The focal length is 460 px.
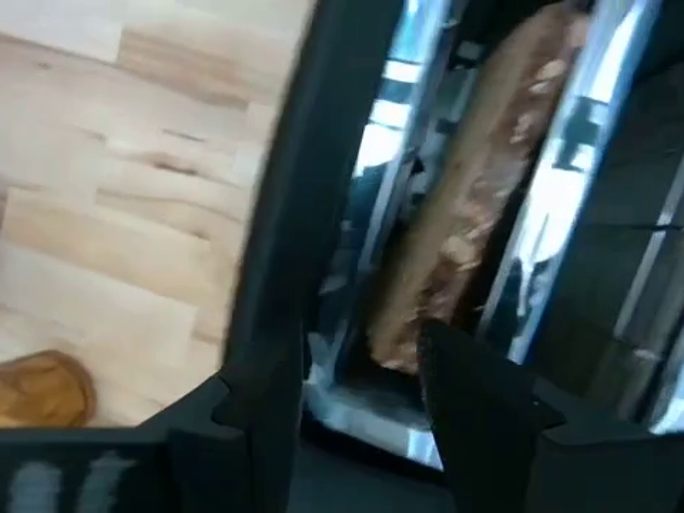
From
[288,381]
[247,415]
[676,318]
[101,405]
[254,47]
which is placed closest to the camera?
[247,415]

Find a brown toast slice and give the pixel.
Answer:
[469,214]

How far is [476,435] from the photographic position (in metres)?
0.075

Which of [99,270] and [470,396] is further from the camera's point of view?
[99,270]

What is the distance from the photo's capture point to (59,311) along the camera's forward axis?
30.0 centimetres

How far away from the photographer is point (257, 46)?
268 millimetres

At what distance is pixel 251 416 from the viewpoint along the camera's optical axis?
0.060 meters

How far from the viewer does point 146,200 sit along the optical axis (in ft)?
0.937

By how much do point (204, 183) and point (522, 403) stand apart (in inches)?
9.86

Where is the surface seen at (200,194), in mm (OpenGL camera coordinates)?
(-89, 39, -281)

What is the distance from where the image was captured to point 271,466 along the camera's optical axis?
2.77 inches

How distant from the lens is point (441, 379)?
88 mm

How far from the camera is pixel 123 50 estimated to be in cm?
27.8

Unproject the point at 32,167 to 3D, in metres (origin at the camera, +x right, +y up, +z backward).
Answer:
(-0.208, 0.060, -0.293)

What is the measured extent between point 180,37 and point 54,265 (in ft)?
0.562

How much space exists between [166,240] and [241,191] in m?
0.059

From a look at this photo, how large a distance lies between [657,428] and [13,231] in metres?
0.358

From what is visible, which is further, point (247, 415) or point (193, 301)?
point (193, 301)
